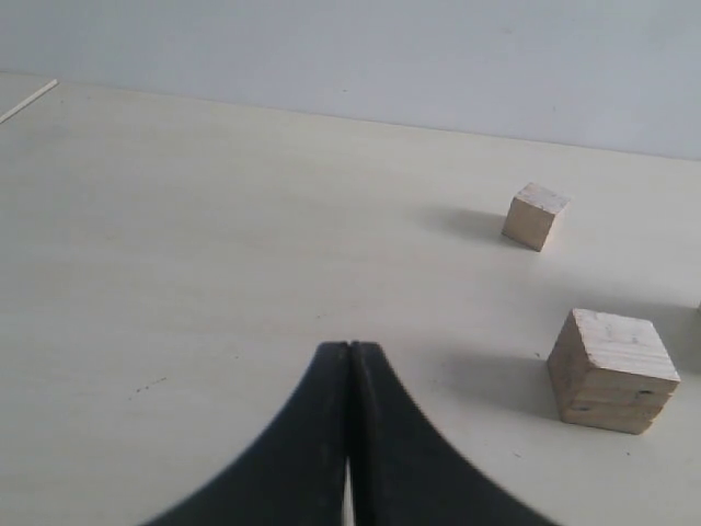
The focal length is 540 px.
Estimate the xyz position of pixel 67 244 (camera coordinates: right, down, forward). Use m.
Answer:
(-0.217, 0.005, 0.420)

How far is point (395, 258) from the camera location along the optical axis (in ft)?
1.469

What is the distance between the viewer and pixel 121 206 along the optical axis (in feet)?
1.536

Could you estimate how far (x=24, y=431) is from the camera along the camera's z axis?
28.9 cm

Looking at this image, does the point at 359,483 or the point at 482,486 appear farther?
the point at 359,483

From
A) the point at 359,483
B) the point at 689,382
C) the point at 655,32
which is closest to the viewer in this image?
the point at 359,483

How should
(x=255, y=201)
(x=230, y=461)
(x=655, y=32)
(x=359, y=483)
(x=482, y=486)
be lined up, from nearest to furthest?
(x=482, y=486), (x=359, y=483), (x=230, y=461), (x=255, y=201), (x=655, y=32)

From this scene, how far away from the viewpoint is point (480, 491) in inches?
2.59

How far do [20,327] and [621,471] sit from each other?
373 mm

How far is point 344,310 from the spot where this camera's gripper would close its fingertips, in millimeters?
271

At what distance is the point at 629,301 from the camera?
17.01 inches

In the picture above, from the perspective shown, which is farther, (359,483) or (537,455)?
(537,455)

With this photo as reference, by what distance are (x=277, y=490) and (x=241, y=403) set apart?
0.266m

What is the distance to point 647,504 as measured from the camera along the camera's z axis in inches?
11.50

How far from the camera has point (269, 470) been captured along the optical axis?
0.228 ft

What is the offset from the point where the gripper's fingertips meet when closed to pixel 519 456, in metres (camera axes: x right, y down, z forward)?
(0.095, 0.091, 0.188)

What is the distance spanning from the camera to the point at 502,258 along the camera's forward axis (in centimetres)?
46.3

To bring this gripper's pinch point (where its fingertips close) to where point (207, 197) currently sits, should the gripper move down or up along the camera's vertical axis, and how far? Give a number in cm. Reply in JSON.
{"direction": "up", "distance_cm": 6.9}

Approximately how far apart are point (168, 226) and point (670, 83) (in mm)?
570

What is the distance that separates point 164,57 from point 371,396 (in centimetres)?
64.6

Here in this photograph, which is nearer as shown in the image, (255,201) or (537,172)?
(255,201)

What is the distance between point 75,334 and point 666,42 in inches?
25.20

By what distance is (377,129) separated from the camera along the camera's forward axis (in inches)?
25.83

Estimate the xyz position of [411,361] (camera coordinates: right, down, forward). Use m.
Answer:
(0.042, 0.081, 0.357)

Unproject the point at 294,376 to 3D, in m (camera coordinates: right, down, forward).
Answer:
(-0.034, 0.086, 0.337)

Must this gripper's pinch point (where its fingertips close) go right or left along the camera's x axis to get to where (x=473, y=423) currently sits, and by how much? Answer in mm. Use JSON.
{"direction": "right", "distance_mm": 73}

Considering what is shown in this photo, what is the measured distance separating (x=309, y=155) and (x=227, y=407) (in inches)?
12.99
